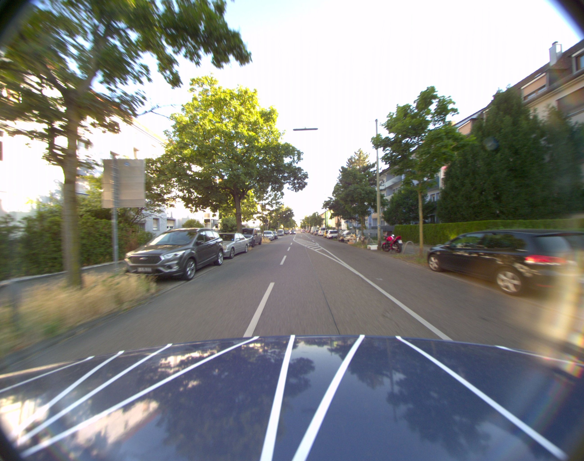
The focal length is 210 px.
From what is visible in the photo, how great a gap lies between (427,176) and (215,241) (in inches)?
381

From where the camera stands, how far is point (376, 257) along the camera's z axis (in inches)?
459

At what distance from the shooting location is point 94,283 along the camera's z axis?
16.0ft

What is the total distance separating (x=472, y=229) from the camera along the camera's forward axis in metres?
11.6

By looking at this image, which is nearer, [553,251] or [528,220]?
[553,251]

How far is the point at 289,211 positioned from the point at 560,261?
58478mm

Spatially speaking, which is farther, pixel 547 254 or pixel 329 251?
pixel 329 251

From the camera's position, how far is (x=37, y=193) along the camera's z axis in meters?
12.6

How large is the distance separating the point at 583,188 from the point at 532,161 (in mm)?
3981

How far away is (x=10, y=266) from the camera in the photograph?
6.48m

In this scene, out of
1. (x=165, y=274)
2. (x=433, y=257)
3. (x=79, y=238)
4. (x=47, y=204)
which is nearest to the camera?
(x=165, y=274)

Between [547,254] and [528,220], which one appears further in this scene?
[528,220]

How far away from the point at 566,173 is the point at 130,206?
20629 mm

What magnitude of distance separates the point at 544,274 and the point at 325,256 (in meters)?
8.41

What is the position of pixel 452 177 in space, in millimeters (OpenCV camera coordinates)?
(11750, -4070, 15082)

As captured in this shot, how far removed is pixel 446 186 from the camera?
16.2 meters

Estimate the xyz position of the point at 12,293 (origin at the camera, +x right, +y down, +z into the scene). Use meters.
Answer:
(-7.93, 1.71, 5.80)

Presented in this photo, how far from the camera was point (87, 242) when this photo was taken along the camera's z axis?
8939 millimetres

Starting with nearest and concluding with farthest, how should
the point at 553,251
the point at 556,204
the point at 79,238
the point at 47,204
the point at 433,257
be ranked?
the point at 553,251, the point at 433,257, the point at 79,238, the point at 556,204, the point at 47,204

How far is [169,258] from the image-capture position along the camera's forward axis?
234 inches

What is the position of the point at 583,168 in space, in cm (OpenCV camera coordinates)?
(1705, -377, 1204)

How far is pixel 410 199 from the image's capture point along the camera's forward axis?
25.4 meters

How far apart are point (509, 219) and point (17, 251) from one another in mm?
22267
